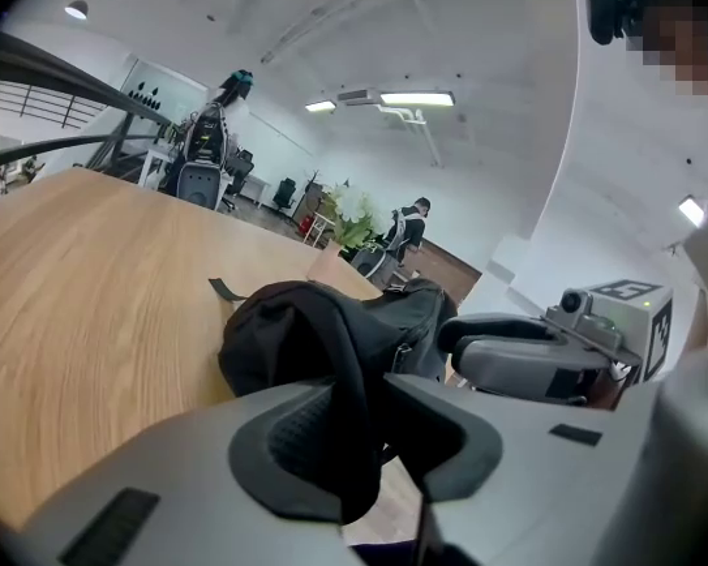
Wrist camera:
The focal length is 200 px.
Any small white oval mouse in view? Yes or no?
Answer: no
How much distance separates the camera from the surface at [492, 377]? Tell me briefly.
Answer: I'd estimate 82 mm.
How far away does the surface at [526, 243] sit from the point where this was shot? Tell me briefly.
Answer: About 2100 mm.
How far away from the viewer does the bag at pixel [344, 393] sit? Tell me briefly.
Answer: I'd say 97 mm.
